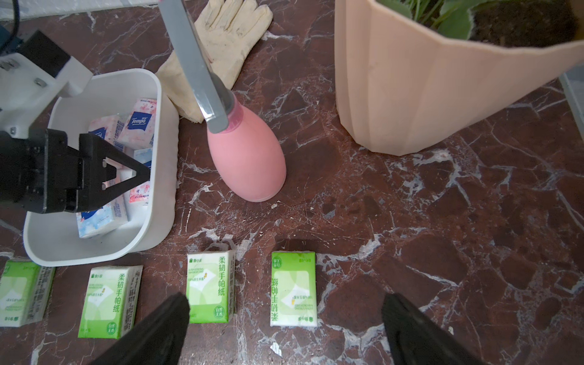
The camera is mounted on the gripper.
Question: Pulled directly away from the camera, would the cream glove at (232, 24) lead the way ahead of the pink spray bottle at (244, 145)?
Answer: Yes.

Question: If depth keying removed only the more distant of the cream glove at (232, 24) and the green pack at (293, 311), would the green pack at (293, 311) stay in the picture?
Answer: Yes.

